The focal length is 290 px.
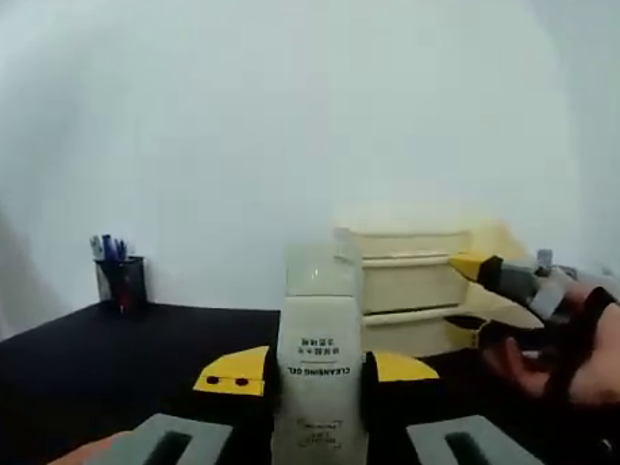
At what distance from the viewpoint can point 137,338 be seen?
0.324m

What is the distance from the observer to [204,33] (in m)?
0.469

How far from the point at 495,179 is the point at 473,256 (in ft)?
1.205

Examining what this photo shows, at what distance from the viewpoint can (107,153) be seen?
0.476m

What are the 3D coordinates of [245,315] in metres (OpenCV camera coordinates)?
(-0.112, 0.143, 0.470)

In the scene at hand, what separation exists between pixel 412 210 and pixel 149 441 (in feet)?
1.690

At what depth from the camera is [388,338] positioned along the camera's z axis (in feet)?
0.970

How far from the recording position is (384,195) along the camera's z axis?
19.56 inches

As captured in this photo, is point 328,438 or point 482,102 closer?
point 328,438

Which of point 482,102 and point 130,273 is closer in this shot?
point 130,273

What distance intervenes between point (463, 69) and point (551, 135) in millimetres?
297

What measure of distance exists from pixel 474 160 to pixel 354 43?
1.107 ft

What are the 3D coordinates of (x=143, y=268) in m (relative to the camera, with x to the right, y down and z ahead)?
(-0.306, 0.068, 0.462)

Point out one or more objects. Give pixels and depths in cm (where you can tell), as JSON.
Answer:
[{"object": "white cleansing gel tube", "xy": [318, 391], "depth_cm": 9.5}, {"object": "pen cup", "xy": [122, 276], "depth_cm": 41.3}, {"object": "black counter", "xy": [50, 364]}]

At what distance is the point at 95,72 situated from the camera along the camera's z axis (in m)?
0.463

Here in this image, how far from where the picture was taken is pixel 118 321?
0.374 metres

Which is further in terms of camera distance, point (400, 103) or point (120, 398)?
point (400, 103)

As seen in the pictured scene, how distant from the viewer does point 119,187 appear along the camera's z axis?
0.481m
